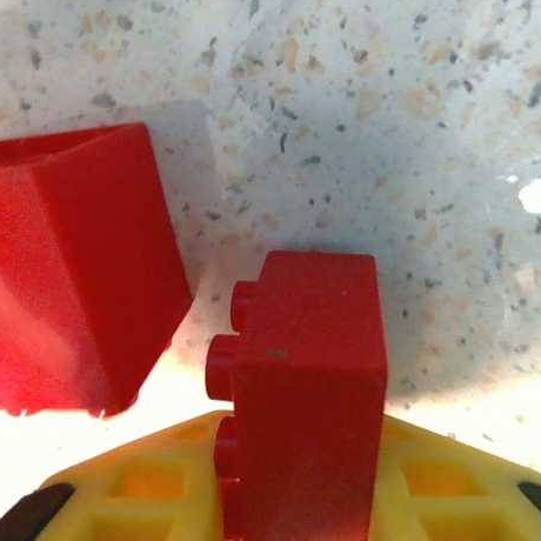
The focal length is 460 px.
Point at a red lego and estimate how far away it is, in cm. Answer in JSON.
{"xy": [51, 294], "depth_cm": 6.2}
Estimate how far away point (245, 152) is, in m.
0.081
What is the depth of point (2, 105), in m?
0.084
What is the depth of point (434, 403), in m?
0.099
